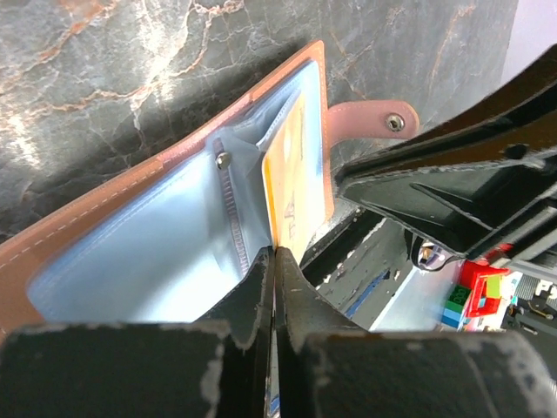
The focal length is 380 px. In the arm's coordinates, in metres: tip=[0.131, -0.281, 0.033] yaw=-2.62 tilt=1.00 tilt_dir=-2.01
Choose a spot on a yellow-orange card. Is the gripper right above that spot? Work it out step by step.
Yellow-orange card: pixel (296, 219)
Going straight down, the gripper lands at: (243, 244)
Offset right in the image ≈ 0.026 m
Offset up in the image ≈ 0.005 m
Image right, in the arm's axes = (cos(yaw), sin(yaw)) = (cos(-2.62), sin(-2.62)) = (-0.867, -0.498)
Image up, in the arm's axes = (-sin(yaw), cos(yaw)) = (0.498, -0.867)
Move = offset right × image right + offset up × image up = 0.026 × (-0.867, -0.498) + 0.005 × (0.498, -0.867) = (-0.020, -0.017) m
Goal = tip + move = (0.131, -0.281) + (-0.020, -0.017) = (0.111, -0.298) m
Distance to move = √((-0.020)² + (-0.017)²) = 0.026 m
Lined up (within 0.02 m)? 0.026 ≥ 0.02, so no
